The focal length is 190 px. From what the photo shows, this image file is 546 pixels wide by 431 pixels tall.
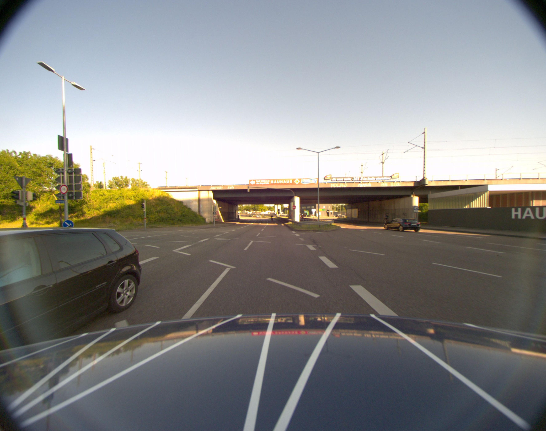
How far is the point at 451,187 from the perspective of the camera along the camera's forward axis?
106 feet

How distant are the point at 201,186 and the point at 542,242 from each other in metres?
39.4

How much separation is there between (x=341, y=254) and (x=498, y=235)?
18733 mm

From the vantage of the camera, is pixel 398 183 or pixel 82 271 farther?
pixel 398 183

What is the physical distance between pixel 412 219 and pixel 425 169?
8264mm

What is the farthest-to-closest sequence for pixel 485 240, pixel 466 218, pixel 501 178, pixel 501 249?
1. pixel 501 178
2. pixel 466 218
3. pixel 485 240
4. pixel 501 249

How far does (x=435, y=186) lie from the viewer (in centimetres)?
3061

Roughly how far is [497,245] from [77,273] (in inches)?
730

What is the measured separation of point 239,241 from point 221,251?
3.63 meters

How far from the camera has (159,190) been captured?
116 feet

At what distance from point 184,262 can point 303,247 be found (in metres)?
5.54

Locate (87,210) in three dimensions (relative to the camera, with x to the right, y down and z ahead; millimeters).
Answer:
(-28904, -1123, 29766)

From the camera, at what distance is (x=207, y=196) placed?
116 ft

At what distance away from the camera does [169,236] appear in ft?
51.4

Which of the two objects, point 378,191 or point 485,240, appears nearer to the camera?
point 485,240

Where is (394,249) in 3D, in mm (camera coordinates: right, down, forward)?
(6059, 1572, 9626)

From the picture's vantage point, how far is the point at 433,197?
94.2 feet

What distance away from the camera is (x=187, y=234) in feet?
56.6

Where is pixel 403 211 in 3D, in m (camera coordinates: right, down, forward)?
(23.13, -1.14, 34.18)

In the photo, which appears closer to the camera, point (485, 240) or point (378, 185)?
point (485, 240)

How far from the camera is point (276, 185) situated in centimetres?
3360

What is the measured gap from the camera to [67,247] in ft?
8.43

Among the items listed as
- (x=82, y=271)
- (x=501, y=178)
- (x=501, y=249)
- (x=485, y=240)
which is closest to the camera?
(x=82, y=271)
